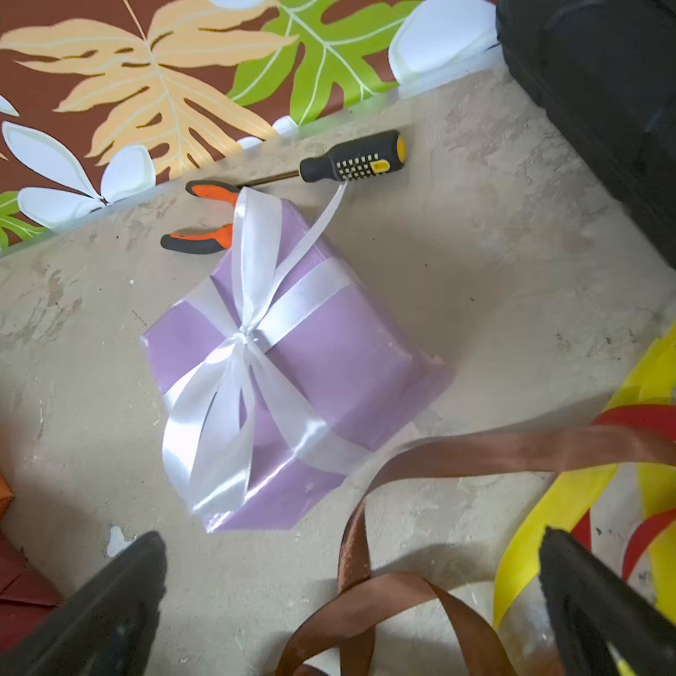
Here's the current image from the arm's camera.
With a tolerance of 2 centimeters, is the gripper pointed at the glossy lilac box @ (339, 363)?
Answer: Yes.
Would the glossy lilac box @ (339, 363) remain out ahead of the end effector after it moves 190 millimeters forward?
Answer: No.
